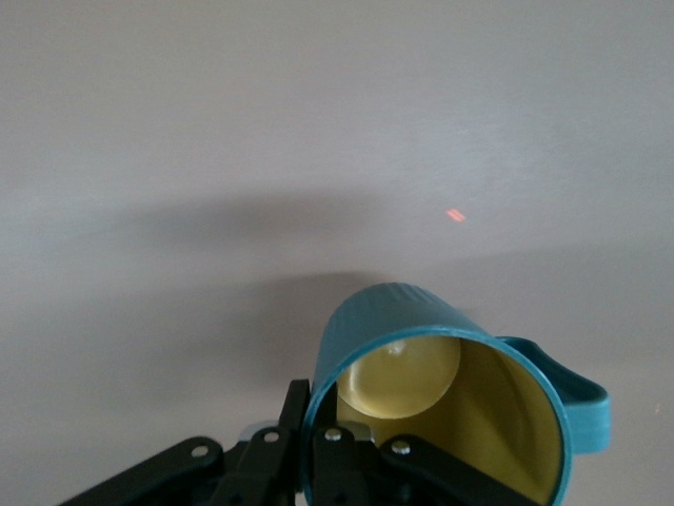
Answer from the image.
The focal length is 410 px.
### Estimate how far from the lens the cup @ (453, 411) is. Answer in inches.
7.8 in

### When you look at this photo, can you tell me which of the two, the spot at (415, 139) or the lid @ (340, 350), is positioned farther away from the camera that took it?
I can't see the lid here.

